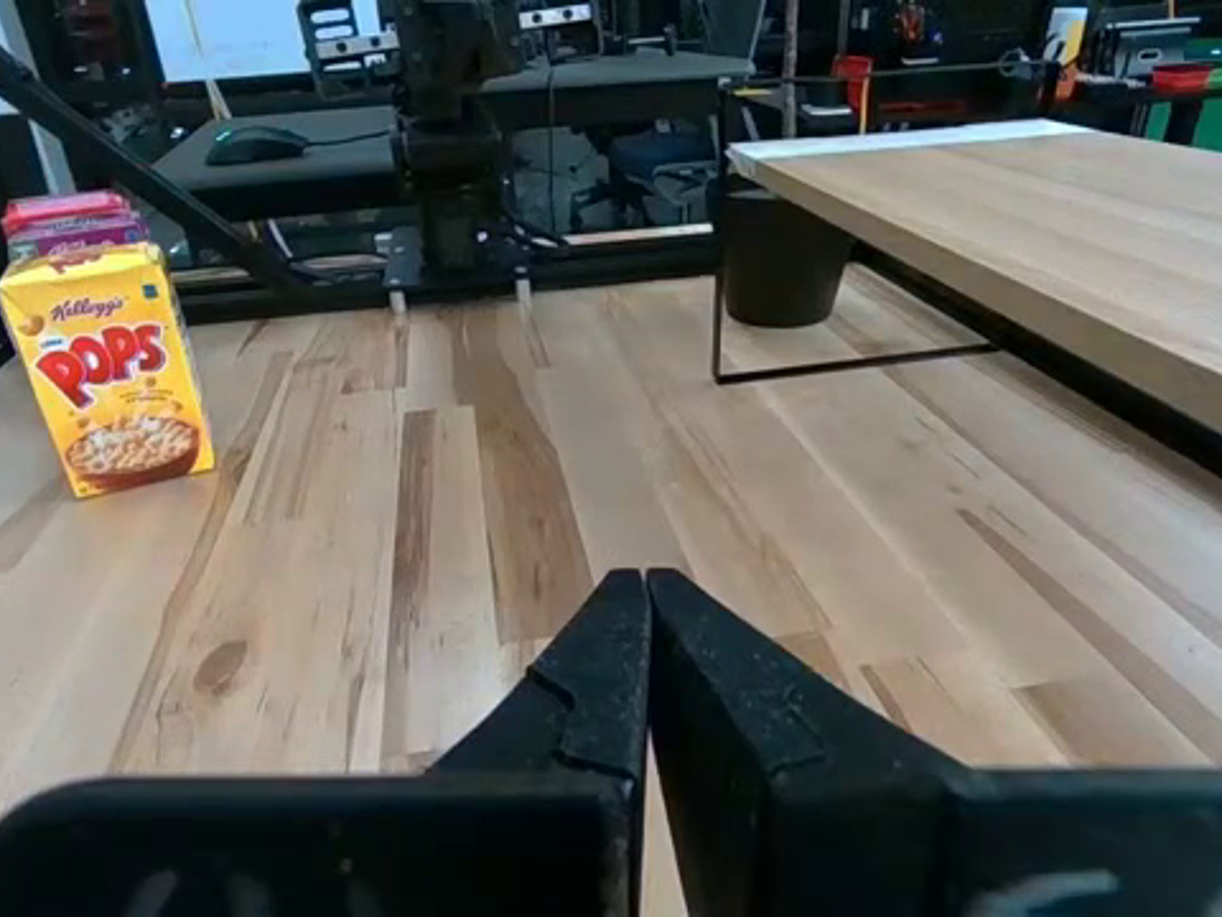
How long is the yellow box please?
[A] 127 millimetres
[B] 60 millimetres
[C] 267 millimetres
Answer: A
